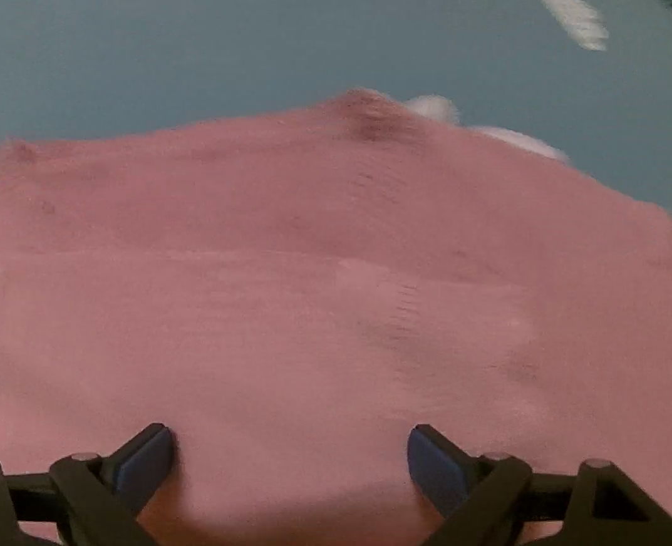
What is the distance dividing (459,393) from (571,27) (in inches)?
13.61

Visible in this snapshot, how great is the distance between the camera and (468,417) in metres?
0.153

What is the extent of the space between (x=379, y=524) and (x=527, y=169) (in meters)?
0.169

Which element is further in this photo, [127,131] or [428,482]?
[127,131]

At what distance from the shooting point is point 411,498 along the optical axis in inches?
5.43

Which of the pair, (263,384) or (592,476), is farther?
(263,384)

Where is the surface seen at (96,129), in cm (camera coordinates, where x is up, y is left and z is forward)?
(7.4, 11.5, 20.2)

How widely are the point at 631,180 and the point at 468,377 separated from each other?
17.7 cm

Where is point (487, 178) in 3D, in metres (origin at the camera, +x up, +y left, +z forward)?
(0.044, -0.069, 0.203)

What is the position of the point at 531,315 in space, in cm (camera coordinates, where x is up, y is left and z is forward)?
(-1.5, -7.8, 17.4)

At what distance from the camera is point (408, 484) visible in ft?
0.459

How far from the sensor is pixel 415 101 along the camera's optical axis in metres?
0.233

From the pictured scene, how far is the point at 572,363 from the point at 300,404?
4.25 inches

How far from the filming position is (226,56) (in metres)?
0.237

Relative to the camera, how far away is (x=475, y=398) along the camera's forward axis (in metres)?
0.157

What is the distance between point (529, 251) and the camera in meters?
0.188

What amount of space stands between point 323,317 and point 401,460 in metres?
0.057

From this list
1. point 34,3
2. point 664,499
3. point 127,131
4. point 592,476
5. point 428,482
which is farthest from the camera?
point 34,3

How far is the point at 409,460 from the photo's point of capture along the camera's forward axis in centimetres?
13.5

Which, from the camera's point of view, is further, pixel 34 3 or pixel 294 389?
pixel 34 3

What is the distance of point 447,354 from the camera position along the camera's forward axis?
0.536ft

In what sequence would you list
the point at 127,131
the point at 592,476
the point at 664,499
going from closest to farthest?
1. the point at 592,476
2. the point at 664,499
3. the point at 127,131

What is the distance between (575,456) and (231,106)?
215 mm
